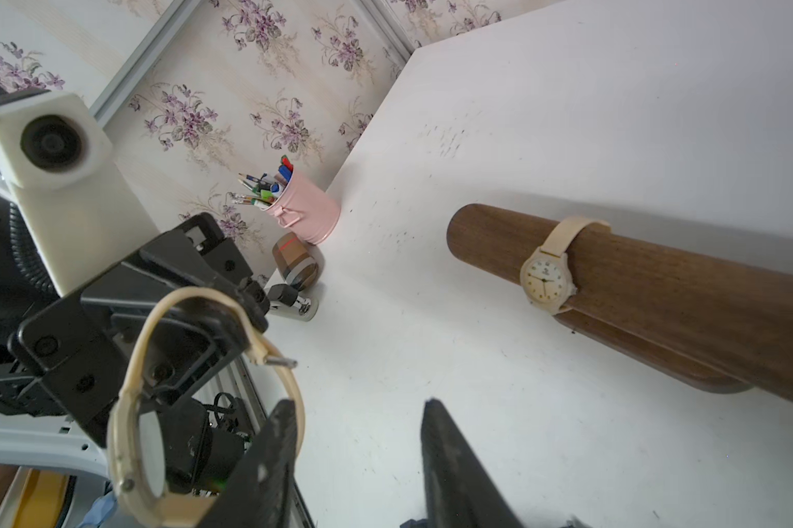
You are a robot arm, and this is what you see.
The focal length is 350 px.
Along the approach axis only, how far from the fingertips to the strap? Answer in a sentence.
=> Along where the gripper points, the separation between its tips and the strap is 143 millimeters.
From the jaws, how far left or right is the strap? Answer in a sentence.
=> Measured sideways from the fingers, the position of the strap is 143 millimeters right.
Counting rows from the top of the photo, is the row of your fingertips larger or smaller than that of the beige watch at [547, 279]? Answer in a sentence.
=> The row number is larger for the fingertips.
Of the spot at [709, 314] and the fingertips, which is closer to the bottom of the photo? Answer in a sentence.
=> The fingertips are closer to the bottom edge than the spot at [709, 314].
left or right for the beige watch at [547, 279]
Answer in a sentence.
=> With the gripper as reference, the beige watch at [547, 279] sits to the right.
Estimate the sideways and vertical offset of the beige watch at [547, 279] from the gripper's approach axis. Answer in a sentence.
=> To center the beige watch at [547, 279] on the tool axis, the gripper moves 126 millimeters right and 46 millimeters down.
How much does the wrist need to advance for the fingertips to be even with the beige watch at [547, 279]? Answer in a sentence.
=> Counting only the direction the gripper points, the beige watch at [547, 279] is ahead of the jaw tips by 126 millimeters.
